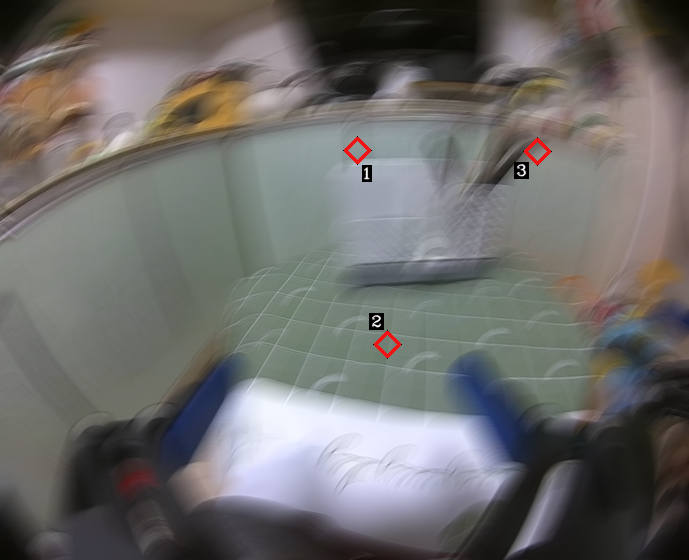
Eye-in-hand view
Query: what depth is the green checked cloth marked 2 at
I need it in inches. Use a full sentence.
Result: From where the picture was taken, the green checked cloth marked 2 is about 12 inches away.
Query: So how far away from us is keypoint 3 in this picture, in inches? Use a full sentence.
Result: In camera coordinates, keypoint 3 has a depth of 22 inches.
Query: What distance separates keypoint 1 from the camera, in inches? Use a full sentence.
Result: From the viewpoint of this photo, keypoint 1 is 29 inches away.
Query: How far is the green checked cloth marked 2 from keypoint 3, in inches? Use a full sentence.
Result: In the real scene, the green checked cloth marked 2 and keypoint 3 are separated by 30 inches, point to point.
